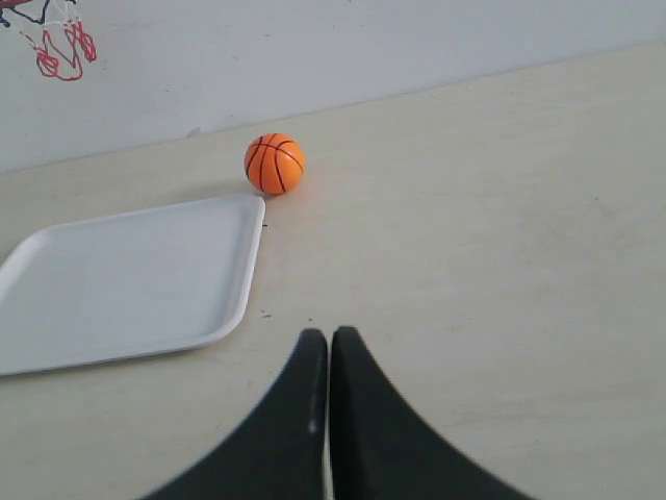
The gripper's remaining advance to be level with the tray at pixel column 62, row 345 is 25.0 centimeters.
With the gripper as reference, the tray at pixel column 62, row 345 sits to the left.
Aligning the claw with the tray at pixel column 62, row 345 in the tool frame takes 20.8 centimeters to the left and 15.5 centimeters down.
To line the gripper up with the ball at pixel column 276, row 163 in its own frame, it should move 4.9 centimeters to the left and 4.2 centimeters down.
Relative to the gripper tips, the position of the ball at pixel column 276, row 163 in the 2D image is higher.
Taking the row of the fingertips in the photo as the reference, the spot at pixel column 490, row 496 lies below it.
